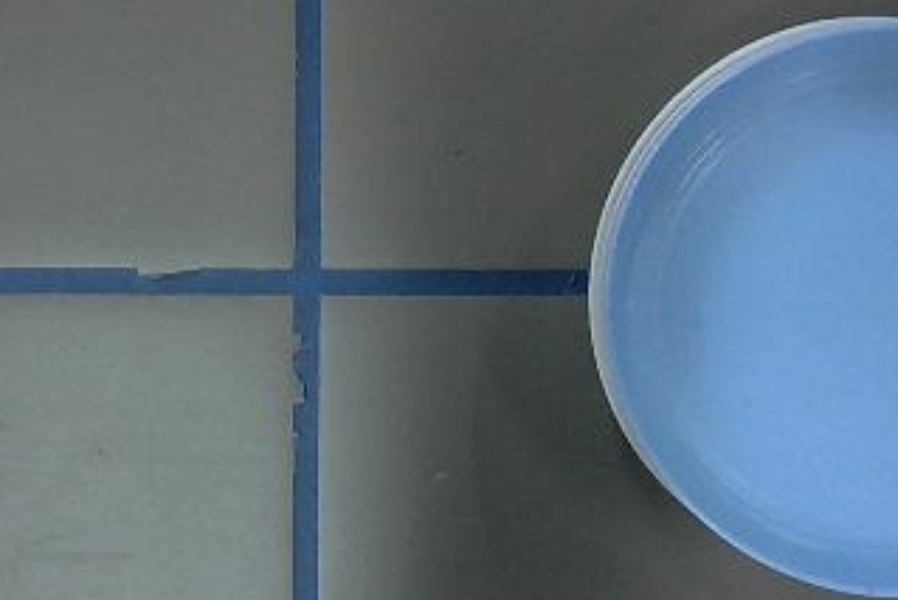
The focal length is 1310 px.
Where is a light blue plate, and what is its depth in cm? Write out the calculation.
Position in the image: (893, 280)
Opposite edges: (890, 21), (890, 592)
Span in pixels = 592 - 21 = 571 px
True span ~ 20.8 cm
Depth = focal length * true span / span in pixels = 1310 * 20.8 / 571 = 47.7 cm
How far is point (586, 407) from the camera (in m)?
0.503
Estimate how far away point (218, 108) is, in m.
0.495
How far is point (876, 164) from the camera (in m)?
0.491
